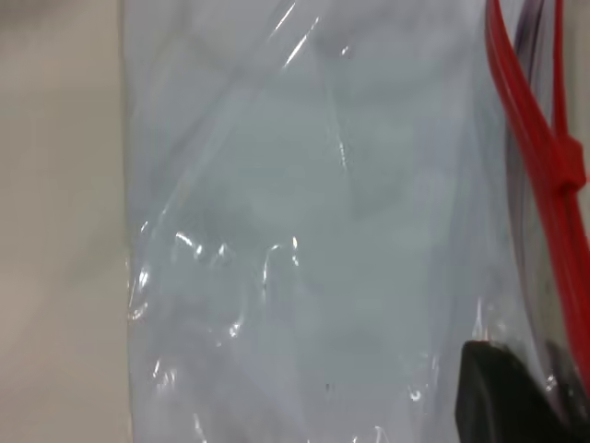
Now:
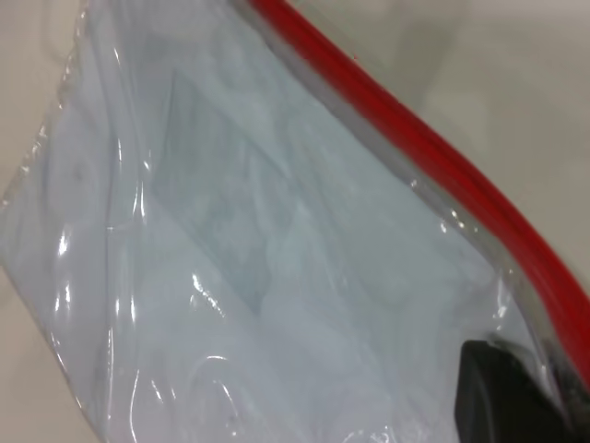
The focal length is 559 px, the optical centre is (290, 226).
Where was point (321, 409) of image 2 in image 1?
out of view
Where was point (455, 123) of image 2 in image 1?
out of view
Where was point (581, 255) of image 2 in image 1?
out of view
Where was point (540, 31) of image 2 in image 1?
out of view
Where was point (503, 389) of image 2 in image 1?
on the gripper
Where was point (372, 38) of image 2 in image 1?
out of view
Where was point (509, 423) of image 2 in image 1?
on the gripper
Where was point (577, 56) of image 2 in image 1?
out of view
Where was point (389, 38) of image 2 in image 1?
out of view
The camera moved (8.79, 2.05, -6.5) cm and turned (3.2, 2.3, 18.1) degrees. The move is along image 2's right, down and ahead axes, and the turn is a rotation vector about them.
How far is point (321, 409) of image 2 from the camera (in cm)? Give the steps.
In image 1: out of view, so can't triangulate
Depth by eye ≈ 20.6 cm
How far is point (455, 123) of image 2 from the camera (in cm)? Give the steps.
In image 1: out of view, so can't triangulate
Depth by eye ≈ 21.8 cm
